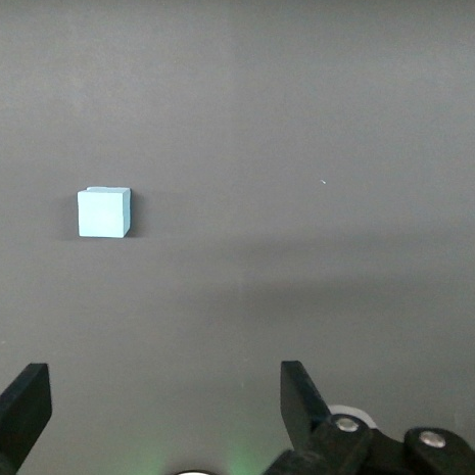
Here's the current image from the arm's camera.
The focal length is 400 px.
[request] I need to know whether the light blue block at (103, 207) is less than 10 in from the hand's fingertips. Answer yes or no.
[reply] no
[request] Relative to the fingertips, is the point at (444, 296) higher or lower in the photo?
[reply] higher
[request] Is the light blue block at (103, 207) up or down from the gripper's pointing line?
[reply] up
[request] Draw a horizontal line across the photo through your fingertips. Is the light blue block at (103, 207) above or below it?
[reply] above
